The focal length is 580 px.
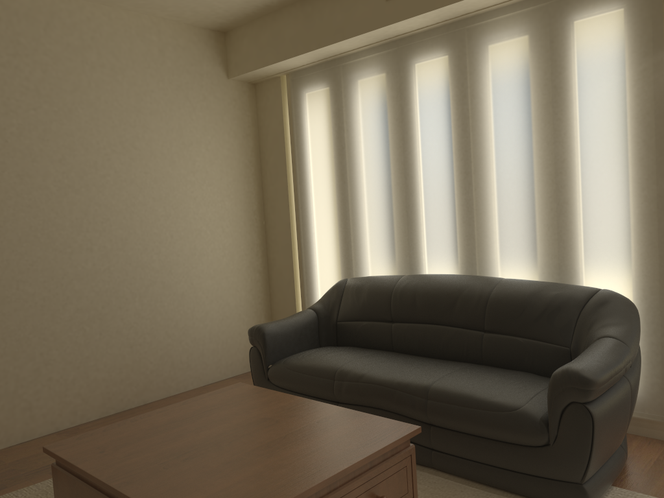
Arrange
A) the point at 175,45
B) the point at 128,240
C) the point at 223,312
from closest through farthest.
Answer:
the point at 128,240, the point at 175,45, the point at 223,312

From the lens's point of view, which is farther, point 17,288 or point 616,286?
point 17,288

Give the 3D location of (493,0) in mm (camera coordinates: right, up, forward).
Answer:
(977, 1508, 3486)

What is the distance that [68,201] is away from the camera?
13.2 ft

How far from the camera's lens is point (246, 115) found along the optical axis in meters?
5.18

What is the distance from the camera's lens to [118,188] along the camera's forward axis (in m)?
4.29

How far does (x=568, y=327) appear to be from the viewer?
10.1 ft

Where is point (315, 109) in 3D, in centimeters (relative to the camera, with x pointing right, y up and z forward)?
(-14, 115, 474)

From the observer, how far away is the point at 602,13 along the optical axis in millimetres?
3202

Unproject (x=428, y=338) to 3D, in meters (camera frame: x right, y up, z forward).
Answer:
(0.61, -0.57, 3.64)

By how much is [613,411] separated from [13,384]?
11.6ft

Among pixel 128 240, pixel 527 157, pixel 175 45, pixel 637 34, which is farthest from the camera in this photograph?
pixel 175 45

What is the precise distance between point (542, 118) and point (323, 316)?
6.57 ft

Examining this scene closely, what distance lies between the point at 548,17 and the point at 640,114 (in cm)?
80

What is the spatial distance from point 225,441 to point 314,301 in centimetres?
265

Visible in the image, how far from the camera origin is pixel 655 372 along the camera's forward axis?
3.18 m

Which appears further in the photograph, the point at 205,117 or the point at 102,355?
the point at 205,117

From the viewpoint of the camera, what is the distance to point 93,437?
2.47m

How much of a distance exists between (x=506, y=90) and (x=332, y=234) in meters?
1.79

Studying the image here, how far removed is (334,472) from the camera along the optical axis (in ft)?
6.54

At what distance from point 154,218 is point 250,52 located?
1.60 meters

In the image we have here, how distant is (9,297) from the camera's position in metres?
3.74

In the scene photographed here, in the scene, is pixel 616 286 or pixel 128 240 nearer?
pixel 616 286
